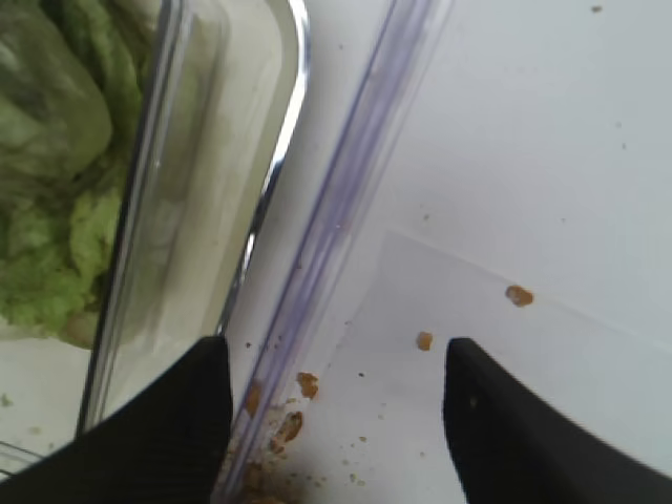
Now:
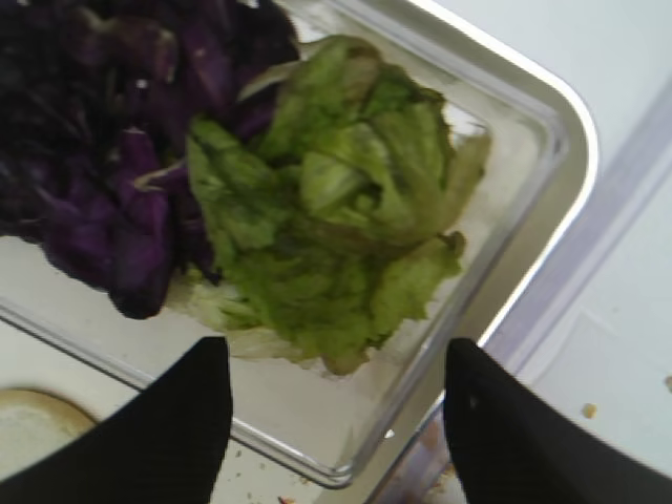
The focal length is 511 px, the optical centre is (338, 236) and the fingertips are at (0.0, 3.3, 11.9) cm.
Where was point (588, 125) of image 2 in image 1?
out of view
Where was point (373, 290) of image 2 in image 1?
[67, 240]
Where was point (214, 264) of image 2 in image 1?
out of view
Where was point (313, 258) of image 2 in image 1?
out of view
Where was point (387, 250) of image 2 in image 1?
[59, 185]
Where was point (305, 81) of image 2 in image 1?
out of view
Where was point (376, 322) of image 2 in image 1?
[81, 280]
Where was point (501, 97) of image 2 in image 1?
out of view
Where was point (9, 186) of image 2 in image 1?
out of view
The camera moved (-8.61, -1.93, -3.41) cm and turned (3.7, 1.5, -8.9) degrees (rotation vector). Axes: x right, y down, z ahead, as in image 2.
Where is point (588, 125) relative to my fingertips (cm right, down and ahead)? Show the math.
Same point in image 1: out of view, so can't triangulate
Depth by eye ≈ 15.8 cm
Right of the camera = (x − centre x) × depth / focal length = (588 − 338) × 15.8 / 511 = 7.7 cm
Down from the camera = (y − centre y) × depth / focal length = (125 − 236) × 15.8 / 511 = -3.4 cm
From the fingertips = (right, down, depth) − fingertips = (7.7, -3.4, 15.8) − (0.0, 3.3, 11.9) = (7.7, -6.7, 3.9) cm
Between the fingers? no
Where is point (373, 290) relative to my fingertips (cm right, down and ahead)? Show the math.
Same point in image 1: (67, 240)
Lens distortion: small
With the camera's turn undone = (67, 240) rotated by (-3.7, -1.5, 8.9) degrees = (50, 230)
Disparity in x = 50 − 373 = -323 px
Pixels from centre = 50 − 338 = -288 px
Depth = (focal length × move right − pixels from centre × move ahead) / disparity = (511 × (-8.61) − (-288) × (-3.41)) / (-323) = (-4399.71 − 982.08) / (-323) = -5381.79 / (-323) = 16.7 cm
Right of the camera = (x − centre x) × depth / focal length = (373 − 338) × 16.7 / 511 = 1.1 cm
Down from the camera = (y − centre y) × depth / focal length = (290 − 236) × 16.7 / 511 = 1.8 cm
From the fingertips = (right, down, depth) − fingertips = (1.1, 1.8, 16.7) − (0.0, 3.3, 11.9) = (1.1, -1.5, 4.8) cm
Between the fingers? no
